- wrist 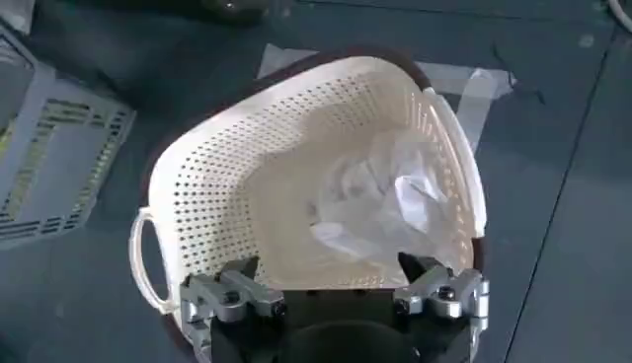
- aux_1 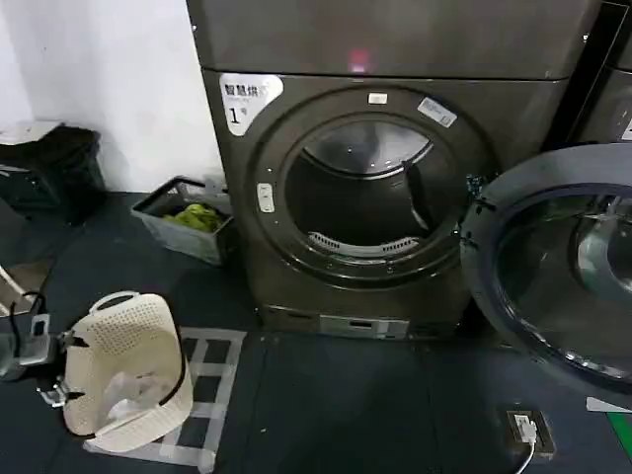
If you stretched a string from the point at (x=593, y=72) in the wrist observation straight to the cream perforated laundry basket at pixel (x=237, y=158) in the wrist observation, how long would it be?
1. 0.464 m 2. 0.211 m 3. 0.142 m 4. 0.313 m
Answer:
1. 0.464 m
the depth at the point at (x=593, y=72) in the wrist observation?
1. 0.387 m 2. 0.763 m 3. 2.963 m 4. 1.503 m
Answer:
1. 0.387 m
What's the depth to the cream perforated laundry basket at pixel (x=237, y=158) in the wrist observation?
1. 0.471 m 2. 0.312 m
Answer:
1. 0.471 m
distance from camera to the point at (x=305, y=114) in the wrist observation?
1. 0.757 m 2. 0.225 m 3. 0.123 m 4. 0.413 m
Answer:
4. 0.413 m
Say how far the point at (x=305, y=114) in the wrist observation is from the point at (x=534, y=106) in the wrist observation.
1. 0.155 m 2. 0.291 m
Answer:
2. 0.291 m
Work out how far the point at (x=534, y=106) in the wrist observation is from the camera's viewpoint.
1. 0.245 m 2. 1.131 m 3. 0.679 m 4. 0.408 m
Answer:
4. 0.408 m
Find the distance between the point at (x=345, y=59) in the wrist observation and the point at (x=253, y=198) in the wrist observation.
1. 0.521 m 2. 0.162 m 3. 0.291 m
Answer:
3. 0.291 m
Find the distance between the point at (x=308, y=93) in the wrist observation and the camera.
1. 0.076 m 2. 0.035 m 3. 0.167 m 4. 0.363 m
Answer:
4. 0.363 m
